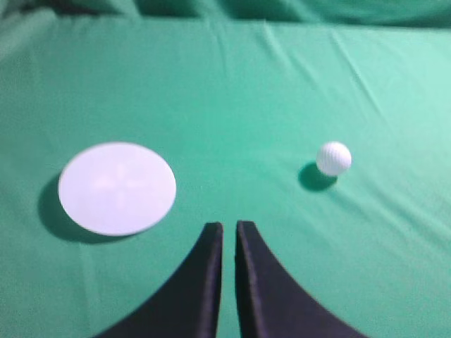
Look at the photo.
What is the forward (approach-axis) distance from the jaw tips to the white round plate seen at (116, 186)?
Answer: The white round plate seen at (116, 186): 236 millimetres.
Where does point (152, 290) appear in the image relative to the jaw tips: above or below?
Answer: Point (152, 290) appears below the jaw tips in the image.
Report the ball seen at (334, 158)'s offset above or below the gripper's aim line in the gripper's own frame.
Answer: The gripper should go 72 millimetres down.
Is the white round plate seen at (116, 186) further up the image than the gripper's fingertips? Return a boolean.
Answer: True.
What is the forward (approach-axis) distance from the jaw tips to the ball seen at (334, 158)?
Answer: The ball seen at (334, 158): 272 millimetres.
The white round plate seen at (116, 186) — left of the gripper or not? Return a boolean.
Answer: True
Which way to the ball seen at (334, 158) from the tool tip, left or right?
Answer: Right, as far as I can tell.
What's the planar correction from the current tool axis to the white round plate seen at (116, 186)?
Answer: Go 121 millimetres left and 91 millimetres down.
